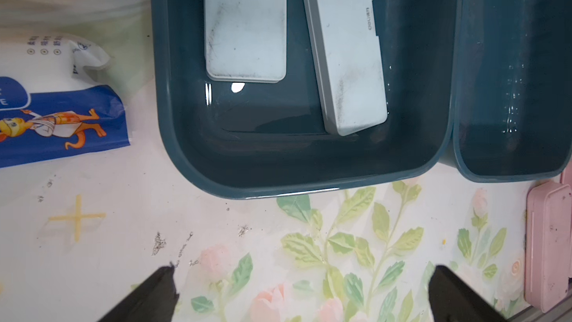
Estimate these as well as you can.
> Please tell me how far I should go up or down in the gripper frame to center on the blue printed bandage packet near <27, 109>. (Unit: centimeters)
2.9 centimetres up
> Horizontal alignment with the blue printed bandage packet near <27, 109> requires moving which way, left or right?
left
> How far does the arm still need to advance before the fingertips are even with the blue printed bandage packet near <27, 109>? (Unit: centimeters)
8.4 centimetres
